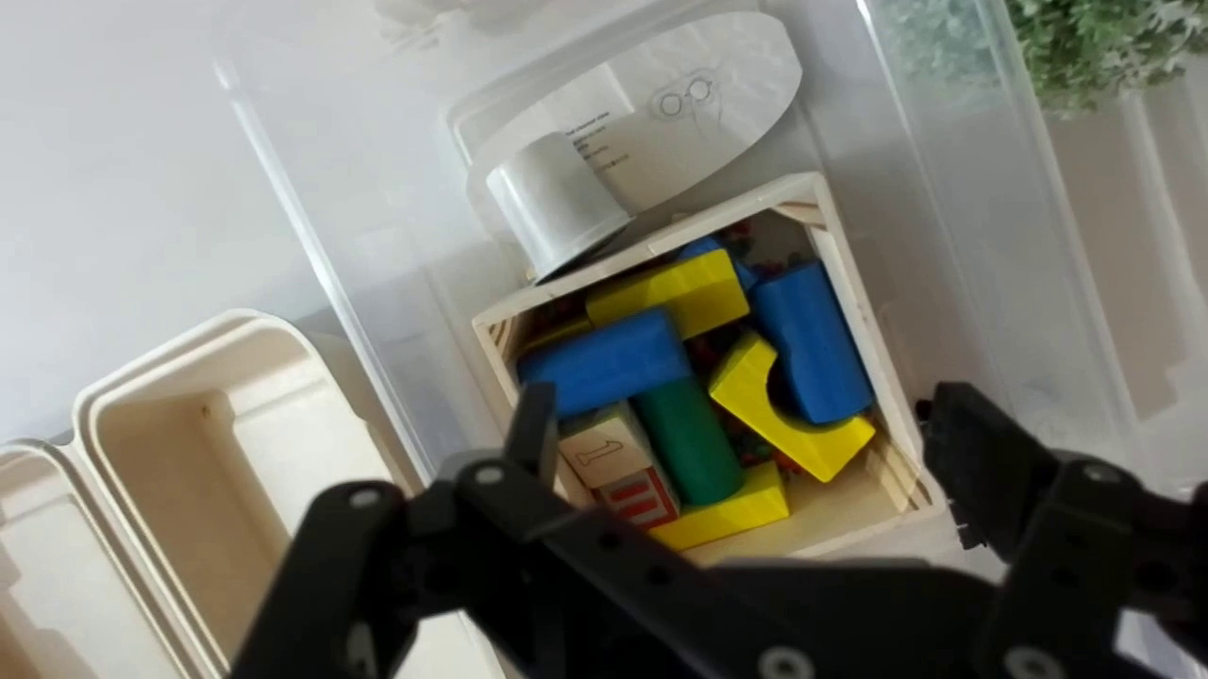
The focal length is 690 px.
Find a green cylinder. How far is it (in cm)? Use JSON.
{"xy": [690, 441], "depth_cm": 28.6}
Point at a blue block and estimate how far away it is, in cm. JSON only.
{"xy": [623, 359], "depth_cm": 25.4}
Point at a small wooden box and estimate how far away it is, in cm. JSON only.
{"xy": [882, 496], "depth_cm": 26.8}
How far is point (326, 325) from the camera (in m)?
0.324
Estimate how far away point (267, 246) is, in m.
0.319
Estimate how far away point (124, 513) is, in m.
0.313
